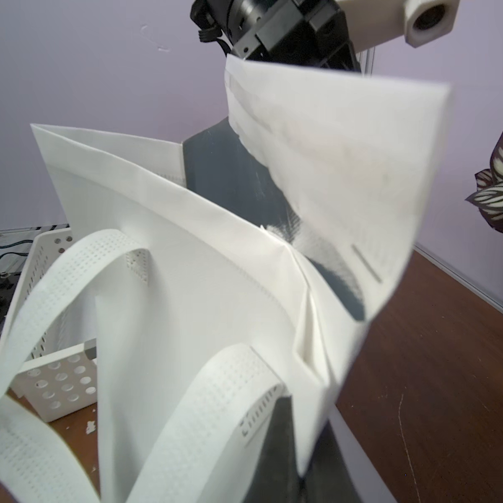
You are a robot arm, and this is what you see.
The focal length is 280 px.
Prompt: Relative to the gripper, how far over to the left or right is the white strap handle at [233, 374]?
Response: left: 1.8 cm

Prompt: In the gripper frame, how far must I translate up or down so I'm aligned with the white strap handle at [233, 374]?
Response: up: 1.5 cm

